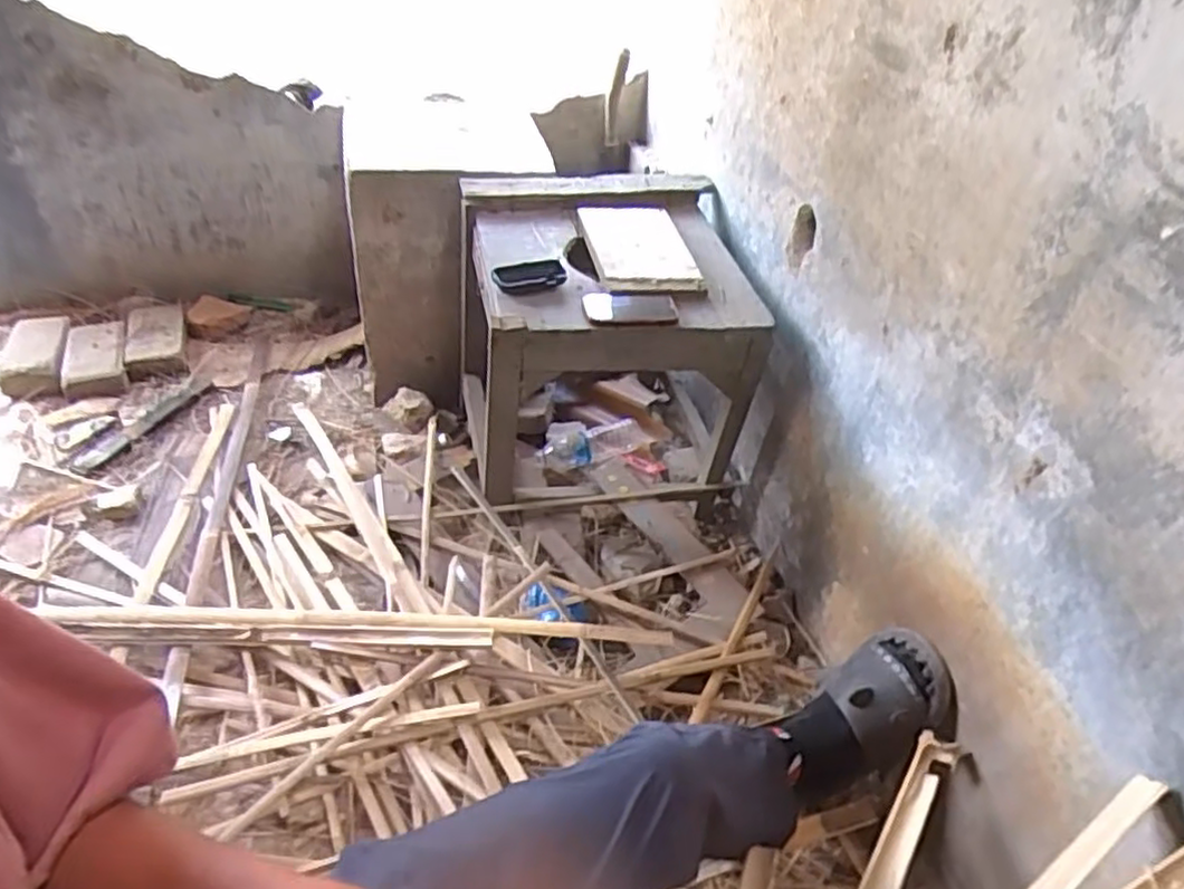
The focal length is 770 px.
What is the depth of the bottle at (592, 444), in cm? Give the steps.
Opposite edges: (537, 453), (646, 443)
Physical size ≈ 21.2 cm
Size in the image = √((646 − 537)² + (453 − 443)²) = 109 px
Distance from the camera = focal length × physical size / size in the image = 770 × 21.2 / 109 = 149.8 cm
